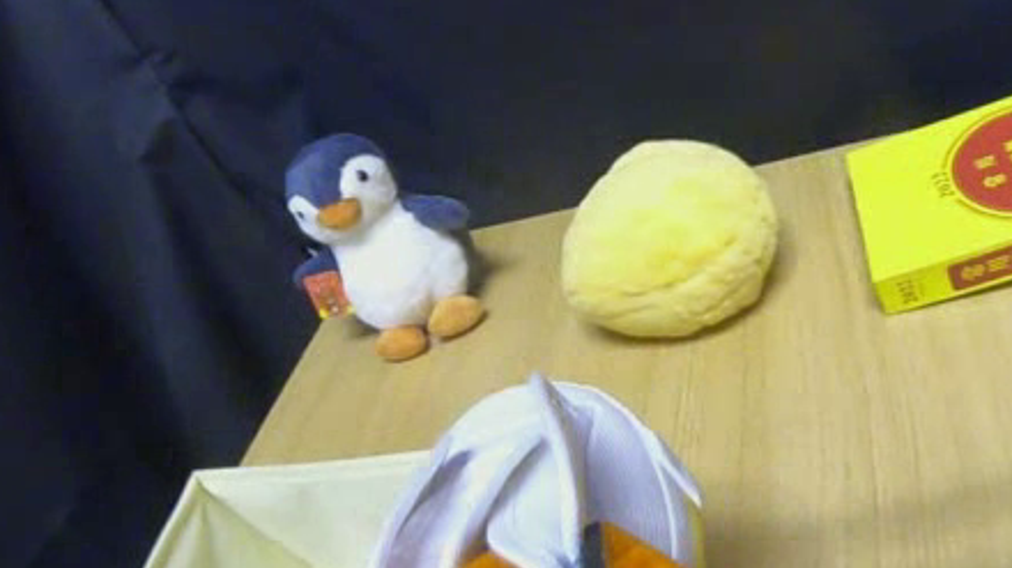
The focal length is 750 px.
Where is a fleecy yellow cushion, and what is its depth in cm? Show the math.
Position in the image: (668, 244)
Endpoints: (564, 239), (776, 239)
Size in pixels = 776 - 564 = 212 px
True size ≈ 14.9 cm
Distance = focal length · true size / size in pixels = 750 · 14.9 / 212 = 52.7 cm
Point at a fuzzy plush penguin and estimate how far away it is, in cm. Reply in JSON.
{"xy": [392, 233], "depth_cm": 64.7}
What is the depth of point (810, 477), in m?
0.403
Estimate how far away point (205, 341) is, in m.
1.005
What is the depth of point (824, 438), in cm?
42.2
